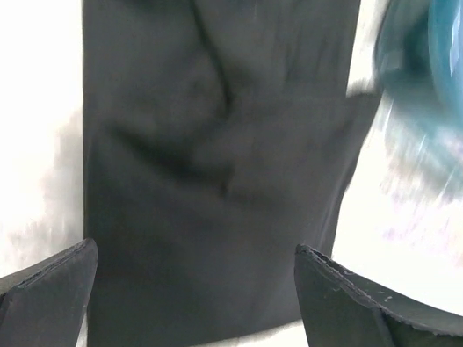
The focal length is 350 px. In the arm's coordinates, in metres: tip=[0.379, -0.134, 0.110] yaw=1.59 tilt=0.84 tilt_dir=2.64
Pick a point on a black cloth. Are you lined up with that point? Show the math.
Black cloth: pixel (225, 133)
Going straight down, the gripper lands at: (131, 213)
Offset right in the picture ≈ 0.071 m
Offset up in the picture ≈ 0.055 m
Picture right, in the arm's axes = (cos(yaw), sin(yaw)) = (cos(1.59), sin(1.59)) = (-0.019, 1.000)
Picture up, in the arm's axes = (-sin(yaw), cos(yaw)) = (-1.000, -0.019)
Move = offset right × picture right + offset up × picture up = 0.071 × (-0.019, 1.000) + 0.055 × (-1.000, -0.019) = (-0.056, 0.070) m
New position = tip + move = (0.379, -0.134) + (-0.056, 0.070) = (0.323, -0.064) m
Length of the move = √((-0.056)² + 0.070²) = 0.090 m
Lined up (within 0.02 m)? 0.090 ≥ 0.02, so no
